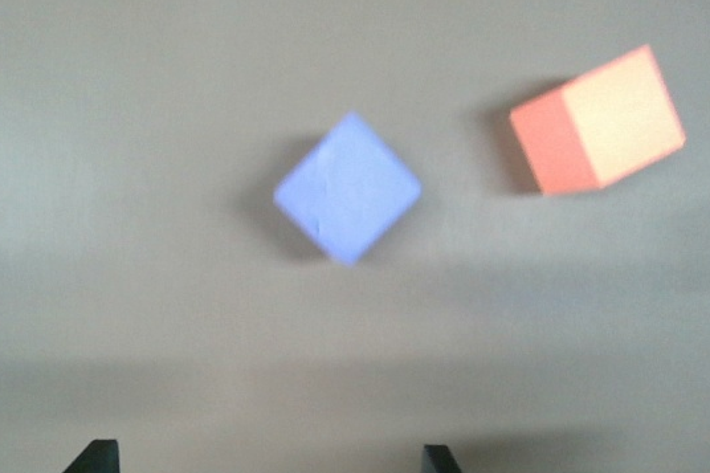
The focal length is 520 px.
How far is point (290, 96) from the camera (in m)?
0.333
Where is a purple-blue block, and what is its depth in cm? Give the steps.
Pixel: (347, 191)
Edge pixels: (306, 233), (389, 149)
Apparent size = sqrt((389 - 306)^2 + (233 - 149)^2) = 118 px
True size: about 6.5 cm
Distance = focal length * true size / apparent size = 520 * 6.5 / 118 = 28.6 cm
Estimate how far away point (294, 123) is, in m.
0.334
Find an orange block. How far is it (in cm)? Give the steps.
Pixel: (595, 130)
Edge pixels: (576, 79), (623, 177)
Apparent size = sqrt((623 - 576)^2 + (177 - 79)^2) = 109 px
True size: about 6.3 cm
Distance = focal length * true size / apparent size = 520 * 6.3 / 109 = 30.1 cm
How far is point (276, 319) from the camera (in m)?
0.343
